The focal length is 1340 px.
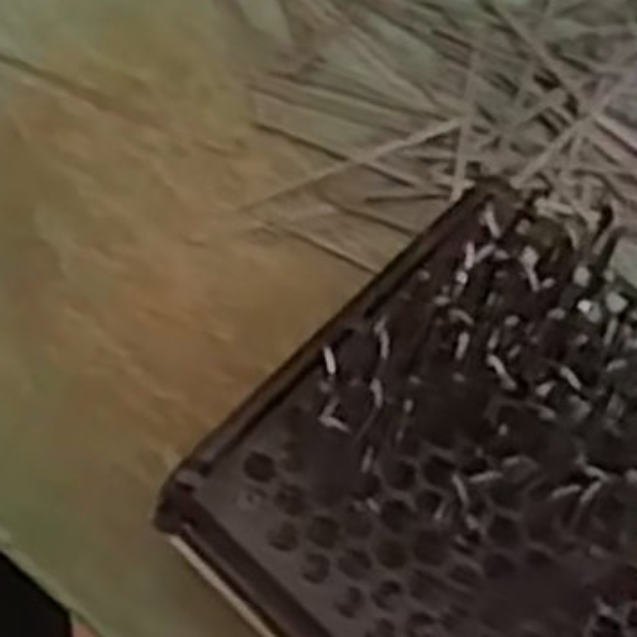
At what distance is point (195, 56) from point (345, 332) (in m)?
0.175

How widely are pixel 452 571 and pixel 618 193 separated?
8.08 inches

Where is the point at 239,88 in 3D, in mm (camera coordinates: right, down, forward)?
(-31, -90, 520)

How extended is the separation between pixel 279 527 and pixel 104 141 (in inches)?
7.70

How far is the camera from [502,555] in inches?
14.85

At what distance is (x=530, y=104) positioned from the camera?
0.531 meters

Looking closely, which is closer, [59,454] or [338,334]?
[338,334]

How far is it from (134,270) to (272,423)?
12.4 cm

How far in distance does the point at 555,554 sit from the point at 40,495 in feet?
0.570

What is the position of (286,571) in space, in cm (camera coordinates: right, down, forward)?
(-0.9, 6.7, 36.7)

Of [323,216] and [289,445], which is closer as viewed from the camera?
[289,445]

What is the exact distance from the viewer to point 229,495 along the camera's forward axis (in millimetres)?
372

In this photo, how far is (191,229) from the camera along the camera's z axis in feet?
1.619

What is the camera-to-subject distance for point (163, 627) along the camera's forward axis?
1.443 ft

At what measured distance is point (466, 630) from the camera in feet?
1.206

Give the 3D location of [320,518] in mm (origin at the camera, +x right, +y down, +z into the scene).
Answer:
(0, 53, 367)

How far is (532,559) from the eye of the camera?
37.7 cm

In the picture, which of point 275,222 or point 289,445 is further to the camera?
point 275,222

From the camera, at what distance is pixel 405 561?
37.0 centimetres

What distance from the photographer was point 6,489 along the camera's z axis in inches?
17.78

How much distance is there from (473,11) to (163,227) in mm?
162
